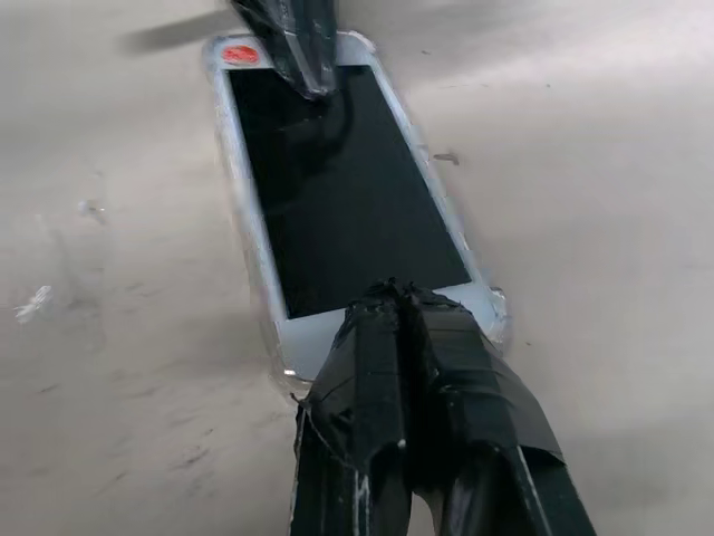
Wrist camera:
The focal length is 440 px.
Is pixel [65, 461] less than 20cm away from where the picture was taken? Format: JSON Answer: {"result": true}
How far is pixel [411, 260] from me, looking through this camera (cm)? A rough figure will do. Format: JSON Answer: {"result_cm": 11}
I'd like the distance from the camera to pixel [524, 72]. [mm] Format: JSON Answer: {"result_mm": 148}
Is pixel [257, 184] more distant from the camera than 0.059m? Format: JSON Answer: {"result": true}
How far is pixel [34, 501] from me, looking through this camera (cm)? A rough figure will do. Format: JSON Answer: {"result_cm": 9}
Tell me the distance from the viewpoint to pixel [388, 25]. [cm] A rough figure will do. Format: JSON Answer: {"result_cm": 15}
